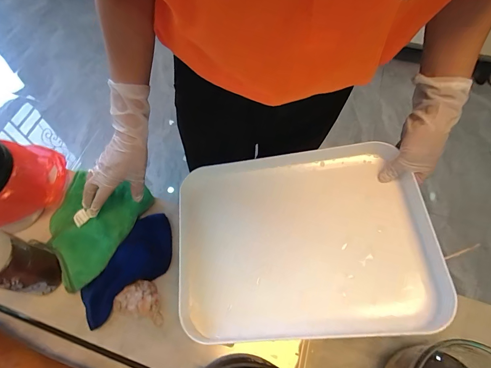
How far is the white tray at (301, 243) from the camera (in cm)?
43.0
